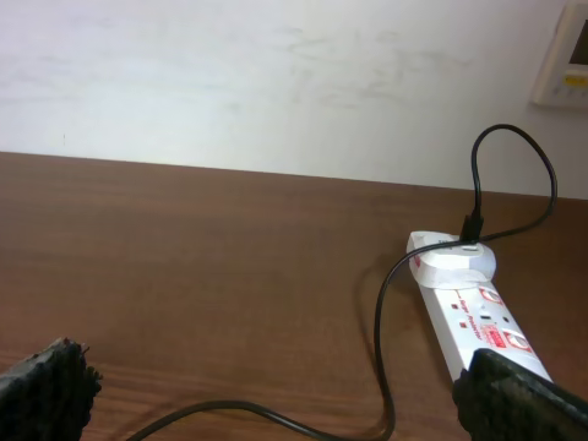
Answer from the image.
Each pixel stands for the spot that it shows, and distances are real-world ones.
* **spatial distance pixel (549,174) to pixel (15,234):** 72.7 cm
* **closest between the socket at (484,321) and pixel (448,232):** the socket at (484,321)
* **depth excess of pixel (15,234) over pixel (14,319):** 10.5 cm
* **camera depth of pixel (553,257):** 48.0 cm
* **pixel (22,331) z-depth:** 30.9 cm
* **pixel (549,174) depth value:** 61.6 cm
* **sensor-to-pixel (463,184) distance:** 63.2 cm
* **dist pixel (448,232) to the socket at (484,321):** 19.8 cm
